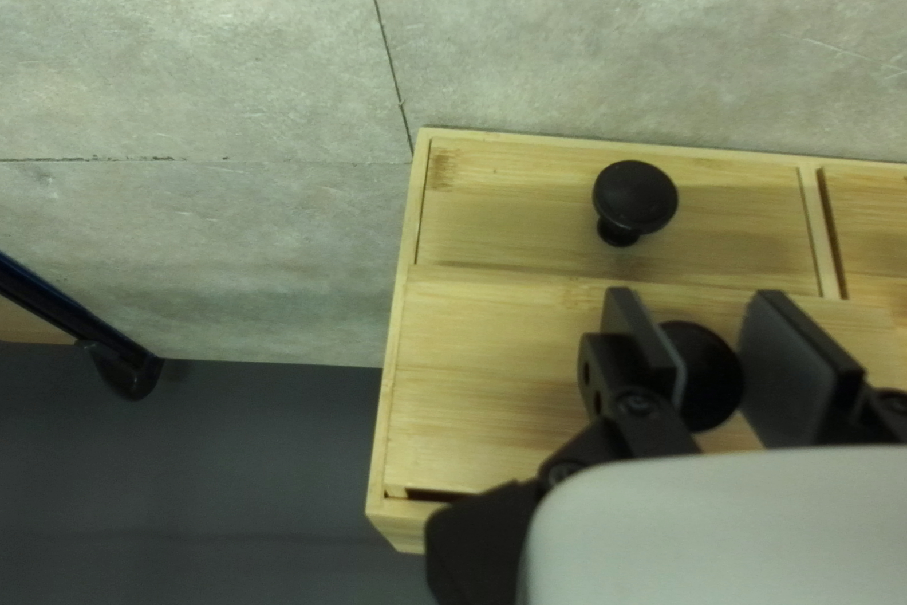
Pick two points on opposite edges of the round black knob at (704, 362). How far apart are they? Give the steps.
Actual size ≈ 2.8 cm
Endpoints: (695, 323), (719, 425)
Size in pixels = √((719 - 695)² + (425 - 323)²) = 105 px
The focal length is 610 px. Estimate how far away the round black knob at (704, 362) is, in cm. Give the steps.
Distance = focal length · actual size / size in pixels = 610 · 2.8 / 105 = 16.3 cm
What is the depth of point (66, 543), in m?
0.596
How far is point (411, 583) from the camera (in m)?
0.558
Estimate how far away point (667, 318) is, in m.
0.193
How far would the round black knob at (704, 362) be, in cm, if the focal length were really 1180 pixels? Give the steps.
Distance = focal length · actual size / size in pixels = 1180 · 2.8 / 105 = 31.5 cm
